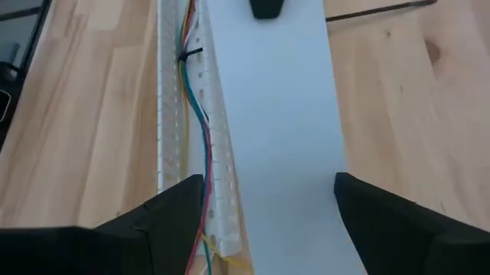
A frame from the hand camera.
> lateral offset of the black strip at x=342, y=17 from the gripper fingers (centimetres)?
Best guess: 9 centimetres right.
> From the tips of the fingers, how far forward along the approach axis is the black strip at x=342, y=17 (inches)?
It's 8 inches.
